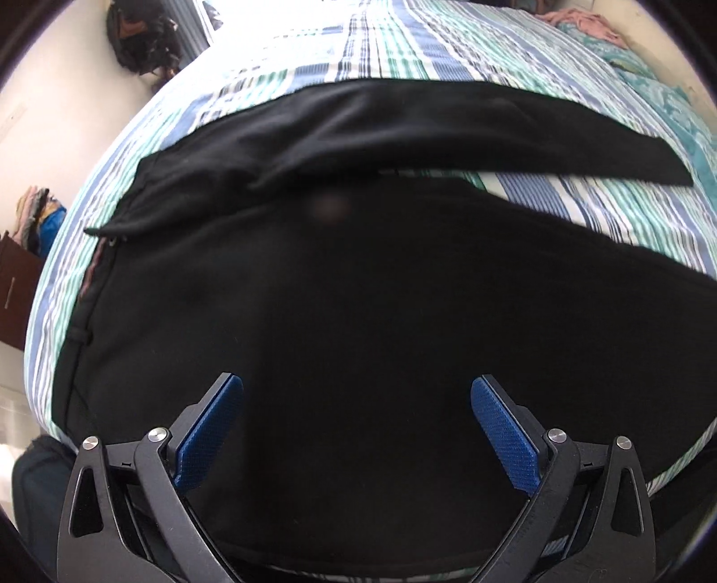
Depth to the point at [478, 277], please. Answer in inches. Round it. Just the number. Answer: 5
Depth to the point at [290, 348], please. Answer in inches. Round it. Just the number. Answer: 5
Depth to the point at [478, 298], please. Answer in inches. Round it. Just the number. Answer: 5
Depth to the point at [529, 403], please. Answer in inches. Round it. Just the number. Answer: 4
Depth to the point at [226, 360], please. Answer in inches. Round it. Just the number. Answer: 5
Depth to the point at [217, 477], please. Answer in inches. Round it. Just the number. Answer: 4
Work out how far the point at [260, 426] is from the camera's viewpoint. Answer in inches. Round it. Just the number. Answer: 4
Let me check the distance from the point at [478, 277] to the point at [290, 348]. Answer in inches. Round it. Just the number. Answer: 4
